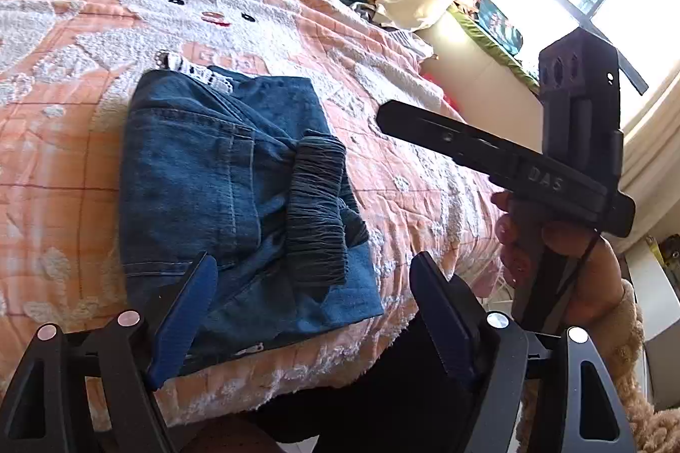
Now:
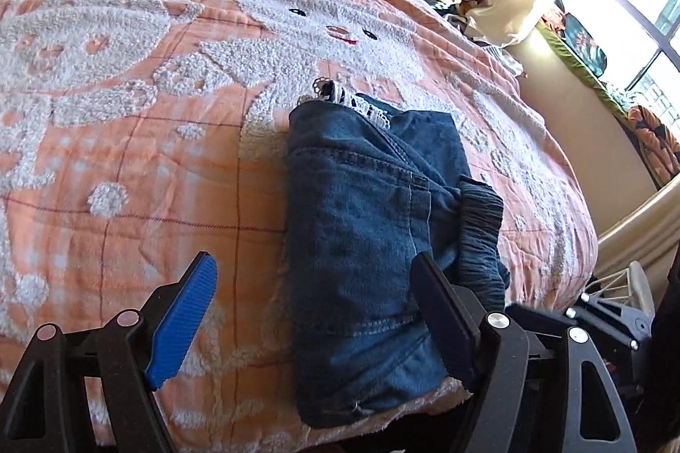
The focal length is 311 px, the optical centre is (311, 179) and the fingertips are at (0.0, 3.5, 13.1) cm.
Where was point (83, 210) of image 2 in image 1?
out of view
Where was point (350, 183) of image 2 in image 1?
[168, 136]
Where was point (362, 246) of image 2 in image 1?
[173, 190]
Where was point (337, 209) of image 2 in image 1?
[152, 158]
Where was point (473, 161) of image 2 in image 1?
[342, 125]
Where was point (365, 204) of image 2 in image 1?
[182, 154]
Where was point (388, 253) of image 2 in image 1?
[198, 196]
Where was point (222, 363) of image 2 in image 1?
[70, 313]
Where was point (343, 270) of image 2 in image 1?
[153, 213]
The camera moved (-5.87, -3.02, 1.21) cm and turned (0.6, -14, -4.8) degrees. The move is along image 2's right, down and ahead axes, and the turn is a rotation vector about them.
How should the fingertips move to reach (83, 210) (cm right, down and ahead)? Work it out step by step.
Match in image 1: out of view, so can't triangulate
Depth ≈ 14.0 cm
Right of the camera ≈ -12.8 cm
Down from the camera ≈ 1.7 cm
From the fingertips = (right, down, depth) − fingertips = (-12.8, 1.7, 14.0) − (0.0, 3.5, 13.1) = (-12.8, -1.8, 0.9) cm
Would closing now pinch that exact spot? no
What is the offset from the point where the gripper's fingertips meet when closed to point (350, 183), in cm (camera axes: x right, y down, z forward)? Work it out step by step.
Match in image 1: (168, 136)
Lens distortion: too large to triangulate
Depth ≈ 16.4 cm
Right of the camera = (x − centre x) × depth ÷ focal length = (350 − 311) × 16.4 ÷ 311 = 2.1 cm
Down from the camera = (y − centre y) × depth ÷ focal length = (183 − 179) × 16.4 ÷ 311 = 0.2 cm
From the fingertips = (right, down, depth) − fingertips = (2.1, 0.2, 16.4) − (0.0, 3.5, 13.1) = (2.1, -3.3, 3.3) cm
Would closing now pinch that exact spot? no
